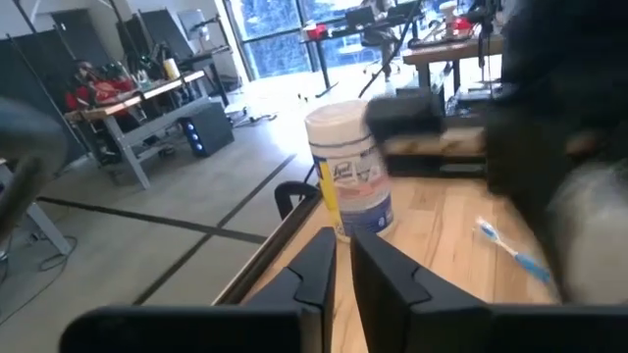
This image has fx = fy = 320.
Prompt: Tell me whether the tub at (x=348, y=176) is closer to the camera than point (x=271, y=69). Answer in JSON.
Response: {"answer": true}

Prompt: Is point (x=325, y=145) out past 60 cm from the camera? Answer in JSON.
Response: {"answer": false}

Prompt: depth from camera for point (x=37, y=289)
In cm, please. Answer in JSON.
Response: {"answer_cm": 216}

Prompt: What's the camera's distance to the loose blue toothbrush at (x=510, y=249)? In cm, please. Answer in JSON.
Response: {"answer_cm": 42}

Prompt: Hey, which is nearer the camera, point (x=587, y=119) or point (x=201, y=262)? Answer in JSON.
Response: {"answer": "point (x=587, y=119)"}

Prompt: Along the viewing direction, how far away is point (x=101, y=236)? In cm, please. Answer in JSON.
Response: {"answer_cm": 260}

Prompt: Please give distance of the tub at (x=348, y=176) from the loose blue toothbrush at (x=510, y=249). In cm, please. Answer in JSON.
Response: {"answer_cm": 24}

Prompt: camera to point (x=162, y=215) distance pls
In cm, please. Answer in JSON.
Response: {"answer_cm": 265}

